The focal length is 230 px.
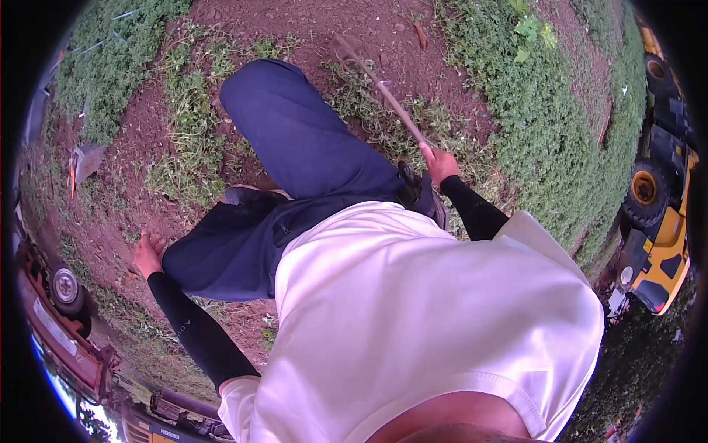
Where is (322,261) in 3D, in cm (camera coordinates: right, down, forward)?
(-4.9, 5.6, 29.5)

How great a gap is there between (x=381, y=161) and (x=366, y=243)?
0.19 m

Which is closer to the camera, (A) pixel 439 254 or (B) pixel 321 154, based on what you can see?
(A) pixel 439 254

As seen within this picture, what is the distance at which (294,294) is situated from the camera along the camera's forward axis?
29.6 cm

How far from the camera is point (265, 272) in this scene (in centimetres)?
44.6

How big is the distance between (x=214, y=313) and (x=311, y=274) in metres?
1.16

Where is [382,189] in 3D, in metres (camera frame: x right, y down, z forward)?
(0.043, -0.056, 0.417)

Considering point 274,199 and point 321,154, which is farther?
point 274,199

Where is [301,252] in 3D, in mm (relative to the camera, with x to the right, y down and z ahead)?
(-86, 48, 323)

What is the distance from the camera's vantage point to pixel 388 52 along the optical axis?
0.60 m

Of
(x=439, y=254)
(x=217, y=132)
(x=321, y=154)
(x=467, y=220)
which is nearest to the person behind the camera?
(x=439, y=254)

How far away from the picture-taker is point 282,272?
0.34 meters

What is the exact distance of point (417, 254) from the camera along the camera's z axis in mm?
242

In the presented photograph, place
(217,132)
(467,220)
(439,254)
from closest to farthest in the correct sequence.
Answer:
(439,254) < (467,220) < (217,132)

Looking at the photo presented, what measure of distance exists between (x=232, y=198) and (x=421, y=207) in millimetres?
668

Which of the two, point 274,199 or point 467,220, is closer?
point 467,220

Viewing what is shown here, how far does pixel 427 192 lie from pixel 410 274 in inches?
8.32

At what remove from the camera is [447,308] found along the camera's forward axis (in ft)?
0.56

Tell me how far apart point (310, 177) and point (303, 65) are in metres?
0.48

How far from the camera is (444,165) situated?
516 mm

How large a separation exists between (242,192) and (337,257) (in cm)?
57.5

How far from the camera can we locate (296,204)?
41.7 cm

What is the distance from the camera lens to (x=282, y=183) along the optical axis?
1.282ft
